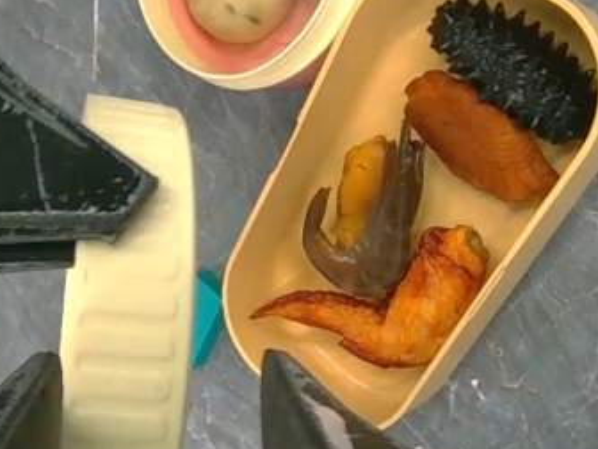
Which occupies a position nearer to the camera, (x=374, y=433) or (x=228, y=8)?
(x=374, y=433)

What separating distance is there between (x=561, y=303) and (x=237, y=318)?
0.443 feet

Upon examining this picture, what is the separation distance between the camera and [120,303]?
0.397 ft

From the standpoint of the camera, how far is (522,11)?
29.8 cm

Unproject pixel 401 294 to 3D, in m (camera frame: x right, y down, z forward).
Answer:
(0.040, 0.029, 0.326)

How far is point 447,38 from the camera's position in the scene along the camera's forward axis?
30.5 cm

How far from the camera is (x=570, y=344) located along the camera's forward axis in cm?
31.5

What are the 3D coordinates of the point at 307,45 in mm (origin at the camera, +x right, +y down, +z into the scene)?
(2, -70, 311)

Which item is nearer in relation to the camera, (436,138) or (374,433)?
(374,433)

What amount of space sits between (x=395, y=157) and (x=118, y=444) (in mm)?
216

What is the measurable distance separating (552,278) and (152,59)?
0.235 meters

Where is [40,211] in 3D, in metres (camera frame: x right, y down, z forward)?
(-0.040, -0.002, 0.114)

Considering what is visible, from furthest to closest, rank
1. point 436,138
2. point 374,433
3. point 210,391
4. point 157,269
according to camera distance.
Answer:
point 210,391 → point 436,138 → point 157,269 → point 374,433

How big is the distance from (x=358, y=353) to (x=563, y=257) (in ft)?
0.296

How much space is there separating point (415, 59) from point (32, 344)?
334mm

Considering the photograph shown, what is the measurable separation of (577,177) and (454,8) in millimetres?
81

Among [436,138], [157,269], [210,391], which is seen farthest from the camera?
[210,391]

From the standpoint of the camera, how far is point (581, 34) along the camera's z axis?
28.5cm

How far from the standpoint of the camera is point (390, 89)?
1.103ft

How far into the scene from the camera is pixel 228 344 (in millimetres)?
414

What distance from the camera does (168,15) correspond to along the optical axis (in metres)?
0.352

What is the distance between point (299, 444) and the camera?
0.103 m

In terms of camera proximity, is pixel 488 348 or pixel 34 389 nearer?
pixel 34 389
